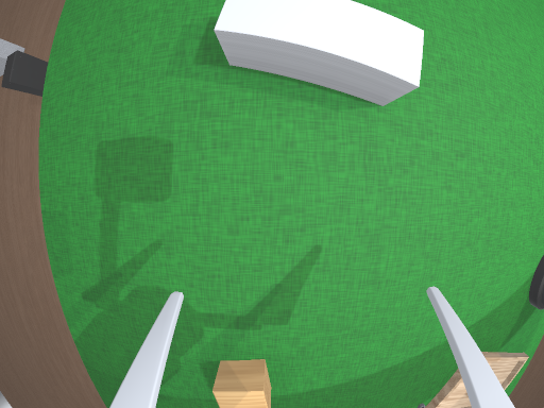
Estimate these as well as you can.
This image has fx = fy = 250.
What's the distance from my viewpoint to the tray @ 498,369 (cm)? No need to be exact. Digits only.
21
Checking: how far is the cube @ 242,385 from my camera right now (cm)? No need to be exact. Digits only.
17
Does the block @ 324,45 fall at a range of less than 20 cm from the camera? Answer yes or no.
Yes
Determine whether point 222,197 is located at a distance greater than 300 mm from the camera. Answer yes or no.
No
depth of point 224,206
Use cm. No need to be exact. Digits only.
18
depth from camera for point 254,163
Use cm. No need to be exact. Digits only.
18
